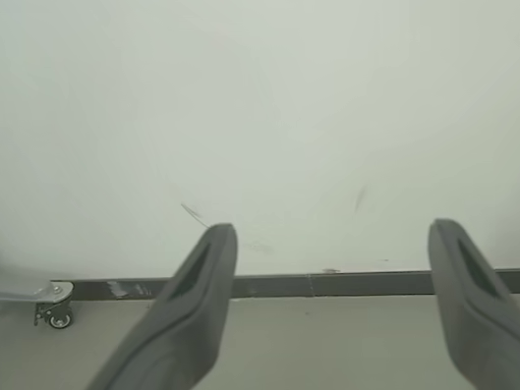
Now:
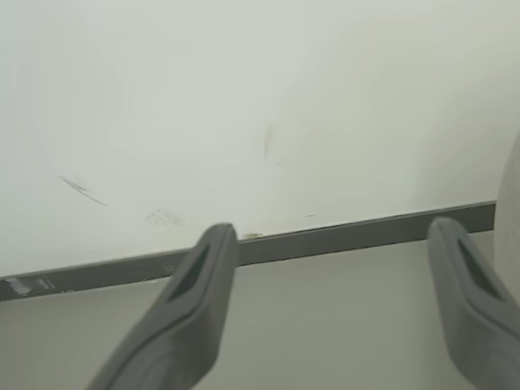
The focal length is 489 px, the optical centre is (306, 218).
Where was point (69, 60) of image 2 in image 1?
[209, 109]
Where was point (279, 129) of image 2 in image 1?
[374, 184]
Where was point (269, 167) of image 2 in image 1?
[359, 214]
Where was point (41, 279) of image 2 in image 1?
[138, 285]
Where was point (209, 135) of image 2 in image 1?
[313, 182]
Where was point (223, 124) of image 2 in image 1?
[327, 174]
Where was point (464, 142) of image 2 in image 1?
out of view
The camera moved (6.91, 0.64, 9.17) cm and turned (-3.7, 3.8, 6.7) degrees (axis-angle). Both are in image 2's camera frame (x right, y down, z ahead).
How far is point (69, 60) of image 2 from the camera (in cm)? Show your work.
Match in image 1: (209, 109)
Lens distortion: small
With the camera's turn undone = (209, 109) rotated by (3.7, -3.8, -6.7) degrees = (159, 88)
Shift in x = 159 - 69 = 90 px
Pixels from centre = 159 - 306 = -147 px
Depth = (focal length * move right - pixels from centre * move ahead) / shift = (489 * 6.91 - (-147) * 9.17) / 90 = (3378.99 - (-1347.99)) / 90 = 4726.98 / 90 = 52.5 cm
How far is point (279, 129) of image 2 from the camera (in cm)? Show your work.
Match in image 1: (374, 184)
Lens distortion: small
With the camera's turn undone = (374, 184) rotated by (3.7, -3.8, -6.7) degrees = (335, 147)
Shift in x = 335 - 279 = 56 px
Pixels from centre = 335 - 306 = 29 px
Depth = (focal length * move right - pixels from centre * move ahead) / shift = (489 * 6.91 - 29 * 9.17) / 56 = (3378.99 - 265.93) / 56 = 3113.06 / 56 = 55.6 cm
